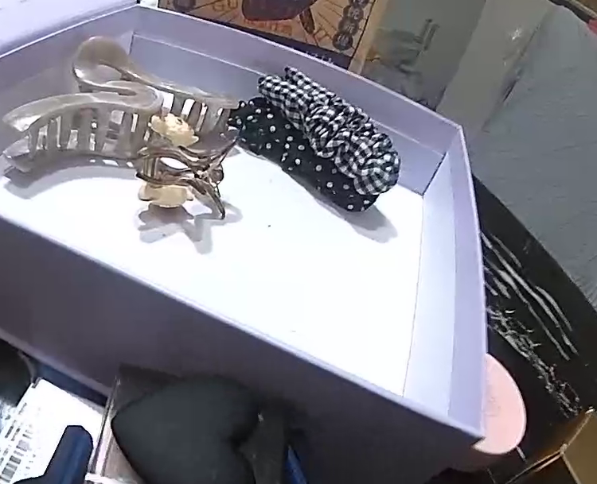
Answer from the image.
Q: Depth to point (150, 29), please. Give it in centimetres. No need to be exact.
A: 29 cm
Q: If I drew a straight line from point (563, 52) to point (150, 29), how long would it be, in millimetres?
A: 767 mm
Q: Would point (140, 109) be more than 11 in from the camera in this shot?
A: no
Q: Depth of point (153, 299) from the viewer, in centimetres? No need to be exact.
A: 11 cm
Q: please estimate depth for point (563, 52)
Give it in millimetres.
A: 746 mm
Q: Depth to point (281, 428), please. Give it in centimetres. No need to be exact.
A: 11 cm
